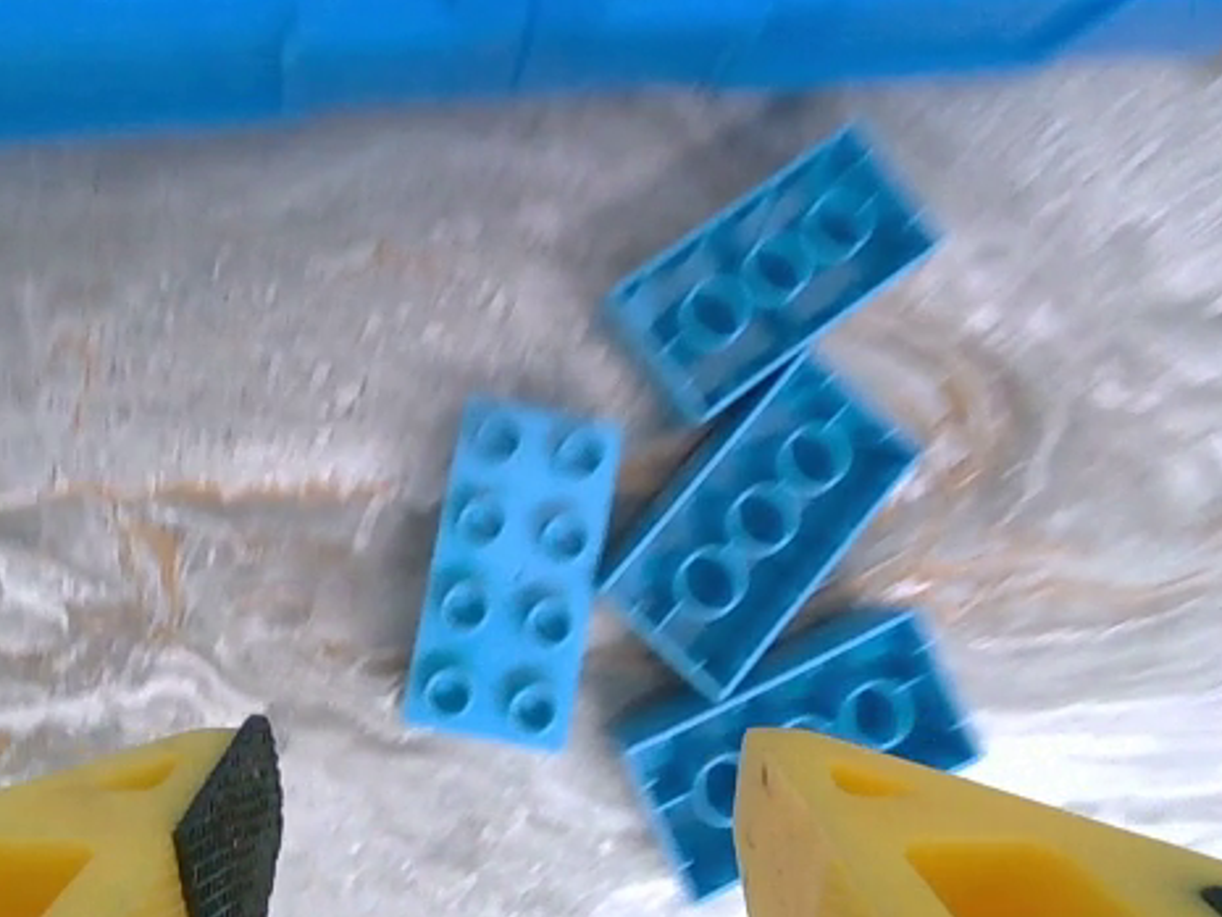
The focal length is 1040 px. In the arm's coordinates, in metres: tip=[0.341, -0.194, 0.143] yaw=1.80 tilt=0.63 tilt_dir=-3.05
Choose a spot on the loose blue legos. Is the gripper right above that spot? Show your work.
Loose blue legos: at (519, 571)
Spot straight below the gripper: (447, 683)
Error right in the image ≈ 0.013 m
Error up in the image ≈ 0.021 m
Image right, in the arm's axes = (cos(yaw), sin(yaw)) = (cos(1.80), sin(1.80)) = (-0.227, 0.974)
Image up, in the arm's axes = (-sin(yaw), cos(yaw)) = (-0.974, -0.227)
Move = error right · image right + error up · image up = 0.013 · (-0.227, 0.974) + 0.021 · (-0.974, -0.227) = (-0.023, 0.008) m
Target = tip + move = (0.341, -0.194) + (-0.023, 0.008) = (0.318, -0.186) m
Length of the move = √((-0.023)² + 0.008²) = 0.024 m
Lined up (within 0.02 m)? 0.024 ≥ 0.02, so no
